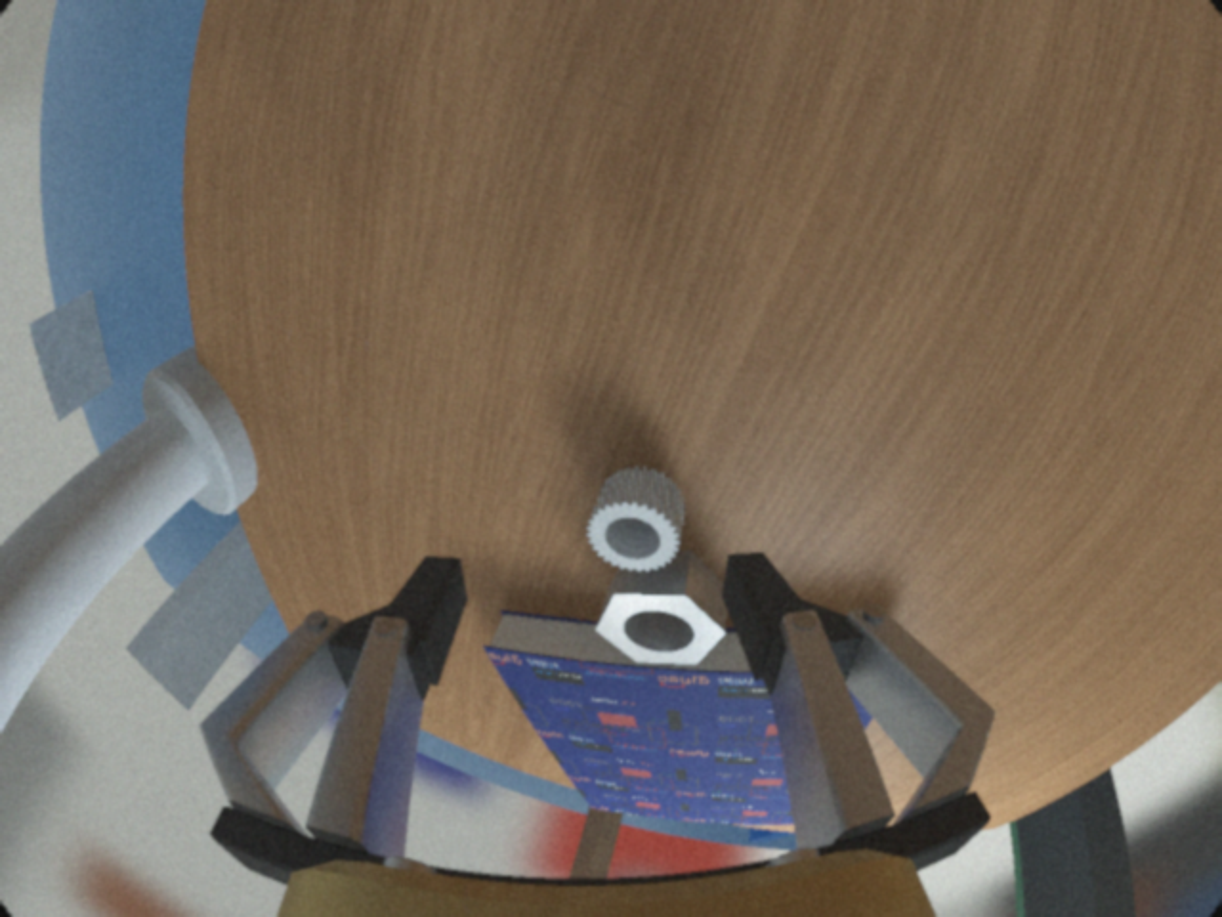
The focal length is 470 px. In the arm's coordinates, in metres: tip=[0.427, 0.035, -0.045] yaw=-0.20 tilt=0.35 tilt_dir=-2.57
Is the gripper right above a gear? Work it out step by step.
Gear: at (631, 533)
Where the gripper would land: (632, 467)
Offset right in the image ≈ 0.002 m
Offset up in the image ≈ -0.020 m
Image right, in the arm's axes = (cos(yaw), sin(yaw)) = (cos(-0.20), sin(-0.20)) = (0.980, -0.199)
Image up, in the arm's axes = (-sin(yaw), cos(yaw)) = (0.199, 0.980)
Move = offset right × image right + offset up × image up = 0.002 × (0.980, -0.199) + (-0.020) × (0.199, 0.980) = (-0.002, -0.020) m
Goal = tip + move = (0.427, 0.035) + (-0.002, -0.020) = (0.425, 0.015) m
Length of the move = √((-0.002)² + (-0.020)²) = 0.02010 m
Lined up (within 0.02 m)? 0.02010 ≥ 0.02, so no
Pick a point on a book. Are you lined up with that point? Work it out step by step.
Book: at (648, 723)
Where the gripper would land: (632, 467)
Offset right in the image ≈ 0.018 m
Offset up in the image ≈ -0.124 m
Image right, in the arm's axes = (cos(yaw), sin(yaw)) = (cos(-0.20), sin(-0.20)) = (0.980, -0.199)
Image up, in the arm's axes = (-sin(yaw), cos(yaw)) = (0.199, 0.980)
Move = offset right × image right + offset up × image up = 0.018 × (0.980, -0.199) + (-0.124) × (0.199, 0.980) = (-0.007, -0.125) m
Goal = tip + move = (0.427, 0.035) + (-0.007, -0.125) = (0.420, -0.090) m
Length of the move = √((-0.007)² + (-0.125)²) = 0.125 m
Lined up (within 0.02 m)? 0.125 ≥ 0.02, so no
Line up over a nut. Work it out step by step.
Nut: at (671, 593)
Where the gripper would land: (632, 467)
Offset right in the image ≈ 0.017 m
Offset up in the image ≈ -0.030 m
Image right, in the arm's axes = (cos(yaw), sin(yaw)) = (cos(-0.20), sin(-0.20)) = (0.980, -0.199)
Image up, in the arm's axes = (-sin(yaw), cos(yaw)) = (0.199, 0.980)
Move = offset right × image right + offset up × image up = 0.017 × (0.980, -0.199) + (-0.030) × (0.199, 0.980) = (0.011, -0.033) m
Goal = tip + move = (0.427, 0.035) + (0.011, -0.033) = (0.438, 0.002) m
Length of the move = √(0.011² + (-0.033)²) = 0.035 m
Lined up already (within 0.02 m)? 0.035 ≥ 0.02, so no
